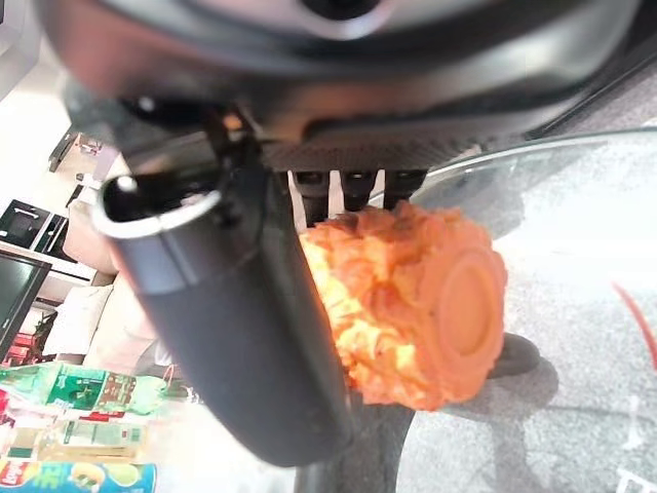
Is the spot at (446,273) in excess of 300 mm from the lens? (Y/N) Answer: N
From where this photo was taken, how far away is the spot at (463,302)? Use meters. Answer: About 0.115 m
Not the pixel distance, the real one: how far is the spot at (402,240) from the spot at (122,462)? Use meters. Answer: About 0.479 m
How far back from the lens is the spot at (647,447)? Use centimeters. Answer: About 13.6 cm
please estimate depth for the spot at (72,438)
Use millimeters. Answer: About 395 mm
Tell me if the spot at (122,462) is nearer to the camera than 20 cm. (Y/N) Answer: N
